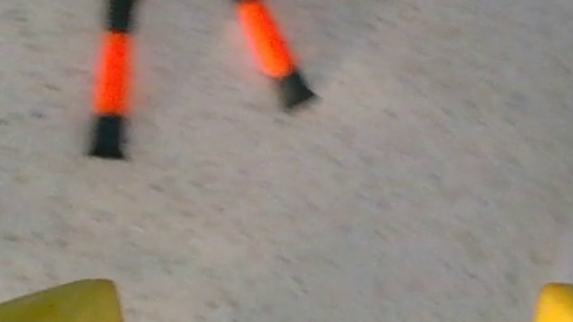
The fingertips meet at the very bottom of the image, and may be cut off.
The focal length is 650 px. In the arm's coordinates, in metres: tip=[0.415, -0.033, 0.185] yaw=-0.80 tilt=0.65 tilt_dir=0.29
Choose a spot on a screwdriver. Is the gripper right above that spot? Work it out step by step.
Screwdriver: pixel (271, 50)
Spot straight below the gripper: (184, 205)
Error right in the picture: about 0.032 m
Error up in the picture: about 0.062 m
Picture right, in the arm's axes = (cos(yaw), sin(yaw)) = (cos(-0.80), sin(-0.80)) = (0.697, -0.717)
Picture up, in the arm's axes = (-sin(yaw), cos(yaw)) = (0.717, 0.697)
Move = error right * picture right + error up * picture up = 0.032 * (0.697, -0.717) + 0.062 * (0.717, 0.697) = (0.067, 0.020) m
New position = tip + move = (0.415, -0.033) + (0.067, 0.020) = (0.482, -0.013) m
Distance to move = sqrt(0.067^2 + 0.020^2) = 0.070 m
Lined up (within 0.02 m)? 0.070 >= 0.02, so no
